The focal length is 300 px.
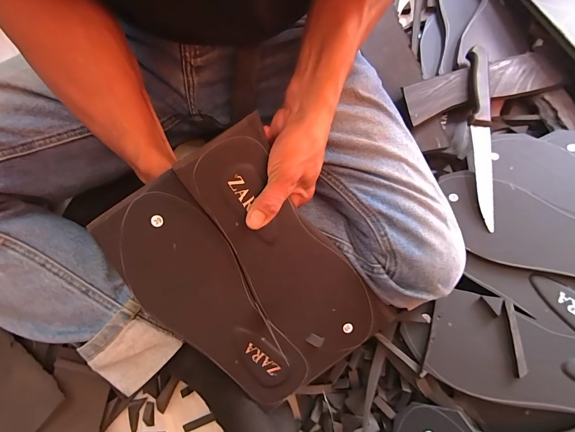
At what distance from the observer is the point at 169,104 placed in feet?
1.179

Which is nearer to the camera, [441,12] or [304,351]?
[304,351]

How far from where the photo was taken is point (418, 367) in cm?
32.8

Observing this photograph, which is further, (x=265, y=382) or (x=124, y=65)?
(x=265, y=382)

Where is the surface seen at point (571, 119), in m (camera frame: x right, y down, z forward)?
(0.392, -0.133, 0.421)

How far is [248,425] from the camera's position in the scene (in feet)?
1.042

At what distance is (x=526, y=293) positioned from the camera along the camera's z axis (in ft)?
1.108

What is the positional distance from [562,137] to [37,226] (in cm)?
64.6

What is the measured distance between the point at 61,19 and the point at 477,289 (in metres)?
0.470

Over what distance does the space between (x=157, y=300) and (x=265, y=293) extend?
0.103 m

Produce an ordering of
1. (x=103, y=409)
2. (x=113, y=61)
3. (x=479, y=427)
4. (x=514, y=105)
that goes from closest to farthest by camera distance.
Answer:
(x=113, y=61), (x=479, y=427), (x=103, y=409), (x=514, y=105)

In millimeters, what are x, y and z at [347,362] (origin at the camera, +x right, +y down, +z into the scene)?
(68, 166, 345)

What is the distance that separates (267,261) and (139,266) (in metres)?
0.120

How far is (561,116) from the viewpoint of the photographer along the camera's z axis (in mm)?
426

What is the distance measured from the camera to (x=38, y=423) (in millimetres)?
336

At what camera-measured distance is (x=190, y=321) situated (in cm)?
29.7

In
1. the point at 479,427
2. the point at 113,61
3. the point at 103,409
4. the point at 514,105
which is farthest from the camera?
the point at 514,105

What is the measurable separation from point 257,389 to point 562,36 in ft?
1.939

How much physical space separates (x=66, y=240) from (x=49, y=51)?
0.192 m

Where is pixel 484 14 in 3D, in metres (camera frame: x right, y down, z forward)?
(0.304, -0.311, 0.469)

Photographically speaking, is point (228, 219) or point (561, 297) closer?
point (228, 219)

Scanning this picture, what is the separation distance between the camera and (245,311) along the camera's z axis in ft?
1.011

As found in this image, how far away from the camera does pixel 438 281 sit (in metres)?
0.285
